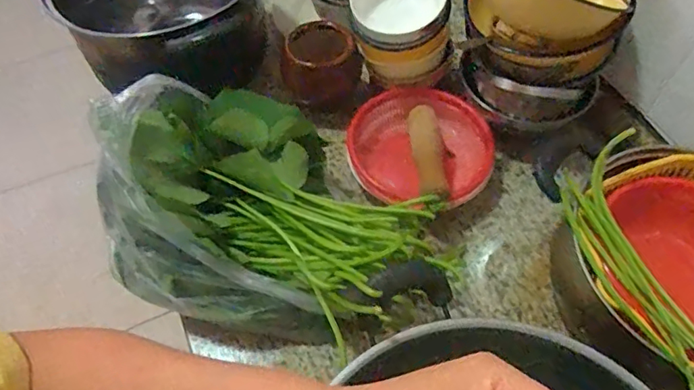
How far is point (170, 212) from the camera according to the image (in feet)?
1.634

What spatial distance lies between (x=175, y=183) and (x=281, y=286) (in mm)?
163

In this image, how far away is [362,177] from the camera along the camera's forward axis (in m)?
0.641

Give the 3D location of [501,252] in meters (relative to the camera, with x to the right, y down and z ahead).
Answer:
(0.183, 0.068, 0.616)

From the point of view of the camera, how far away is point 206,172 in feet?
1.844

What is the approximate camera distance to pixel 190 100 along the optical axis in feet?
1.885

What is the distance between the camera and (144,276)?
1.707 feet

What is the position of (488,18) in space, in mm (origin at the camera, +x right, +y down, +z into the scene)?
(163, -204, 602)

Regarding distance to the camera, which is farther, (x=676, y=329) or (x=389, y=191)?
(x=389, y=191)

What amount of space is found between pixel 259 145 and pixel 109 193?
6.22 inches

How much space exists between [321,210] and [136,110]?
8.19 inches

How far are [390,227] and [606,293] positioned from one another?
0.206 metres

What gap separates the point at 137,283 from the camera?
531 mm

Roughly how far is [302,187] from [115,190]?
190 millimetres

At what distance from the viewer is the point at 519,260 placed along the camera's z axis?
0.612 metres

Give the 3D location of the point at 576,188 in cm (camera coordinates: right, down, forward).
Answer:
(22.2, -0.6, 50.6)

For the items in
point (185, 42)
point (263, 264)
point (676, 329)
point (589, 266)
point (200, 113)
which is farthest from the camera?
point (185, 42)

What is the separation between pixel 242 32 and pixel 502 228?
0.496 meters

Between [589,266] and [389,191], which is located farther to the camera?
[389,191]

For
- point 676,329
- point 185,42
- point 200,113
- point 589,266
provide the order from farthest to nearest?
point 185,42 > point 200,113 > point 589,266 > point 676,329

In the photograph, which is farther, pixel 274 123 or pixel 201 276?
pixel 274 123

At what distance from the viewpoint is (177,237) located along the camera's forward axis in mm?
499

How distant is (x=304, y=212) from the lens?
558 millimetres
